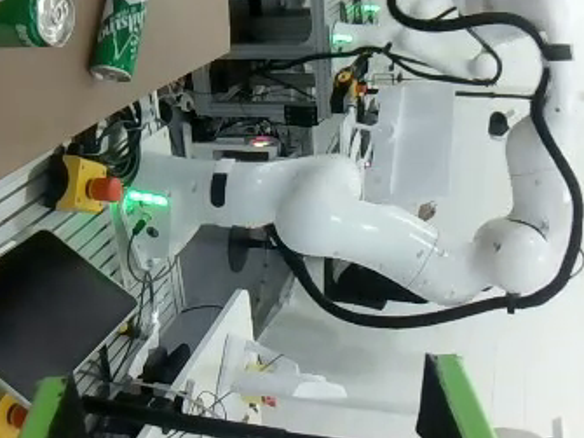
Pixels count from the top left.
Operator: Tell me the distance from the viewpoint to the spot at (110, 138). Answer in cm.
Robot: approximately 102.2cm
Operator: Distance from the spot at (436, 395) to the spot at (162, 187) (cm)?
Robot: approximately 96.1cm
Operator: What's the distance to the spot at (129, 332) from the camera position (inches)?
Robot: approximately 44.3in
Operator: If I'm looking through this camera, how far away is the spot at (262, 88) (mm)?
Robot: approximately 3121mm
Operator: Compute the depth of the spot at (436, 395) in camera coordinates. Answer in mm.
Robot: approximately 138mm
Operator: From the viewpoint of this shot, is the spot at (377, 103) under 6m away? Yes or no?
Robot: yes
